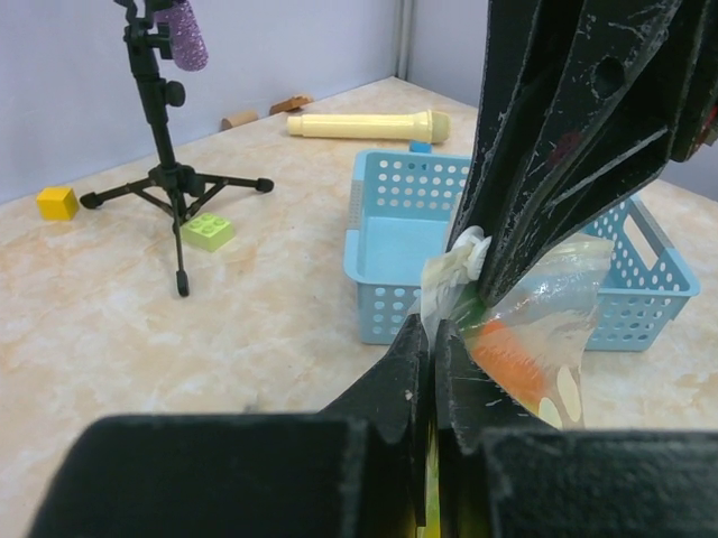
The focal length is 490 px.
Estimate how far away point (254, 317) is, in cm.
43.4
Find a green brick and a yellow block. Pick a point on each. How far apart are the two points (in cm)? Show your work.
Green brick: at (209, 232), depth ~ 48.5 cm
Yellow block: at (57, 203), depth ~ 49.1 cm
Offset across the image ~ 16.3 cm
Depth offset = 49.1 - 48.5 = 0.6 cm
Distance = sqrt(offset across the image**2 + depth offset**2) = sqrt(16.3**2 + 0.6**2) = 16.3 cm
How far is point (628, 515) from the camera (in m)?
0.030
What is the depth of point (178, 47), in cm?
49.5
